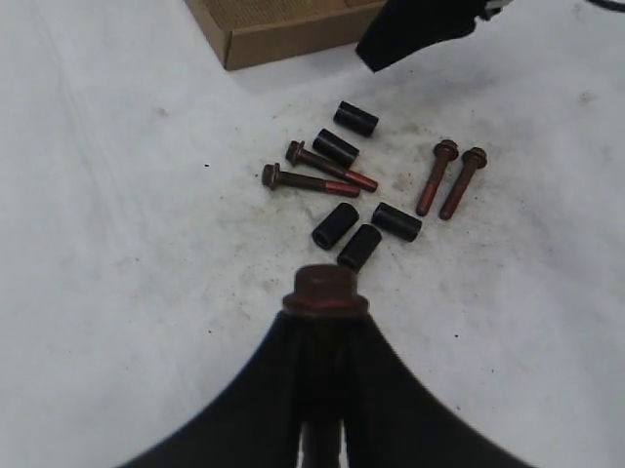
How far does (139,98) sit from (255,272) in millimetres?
160

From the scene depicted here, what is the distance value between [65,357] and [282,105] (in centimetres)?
23.6

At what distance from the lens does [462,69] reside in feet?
1.539

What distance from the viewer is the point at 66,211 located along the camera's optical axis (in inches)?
12.05

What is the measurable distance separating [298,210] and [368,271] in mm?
67

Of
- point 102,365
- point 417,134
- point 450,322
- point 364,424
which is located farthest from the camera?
point 417,134

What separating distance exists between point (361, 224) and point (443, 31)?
0.141 m

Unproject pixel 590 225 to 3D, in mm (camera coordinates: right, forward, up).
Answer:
(234, 411, -11)

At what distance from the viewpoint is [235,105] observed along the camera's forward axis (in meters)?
0.380

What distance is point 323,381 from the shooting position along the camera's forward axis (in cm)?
10.7

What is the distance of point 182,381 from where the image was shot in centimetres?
27.6

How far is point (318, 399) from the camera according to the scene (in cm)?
10.8

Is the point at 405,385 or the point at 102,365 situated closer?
the point at 405,385

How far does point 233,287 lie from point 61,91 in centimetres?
19.0

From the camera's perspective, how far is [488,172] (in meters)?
0.413

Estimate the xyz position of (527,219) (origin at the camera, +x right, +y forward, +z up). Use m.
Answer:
(0.176, 0.398, -0.006)

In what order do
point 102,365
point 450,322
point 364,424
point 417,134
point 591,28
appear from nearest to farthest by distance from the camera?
point 364,424 < point 102,365 < point 450,322 < point 417,134 < point 591,28

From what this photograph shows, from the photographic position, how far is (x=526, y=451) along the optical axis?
304mm

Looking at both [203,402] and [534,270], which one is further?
[534,270]

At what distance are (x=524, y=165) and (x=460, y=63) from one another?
12.1 cm

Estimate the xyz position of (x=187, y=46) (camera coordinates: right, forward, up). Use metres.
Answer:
(-0.103, 0.397, 0.137)

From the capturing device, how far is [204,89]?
1.246ft

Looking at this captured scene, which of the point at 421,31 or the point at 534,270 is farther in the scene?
the point at 534,270
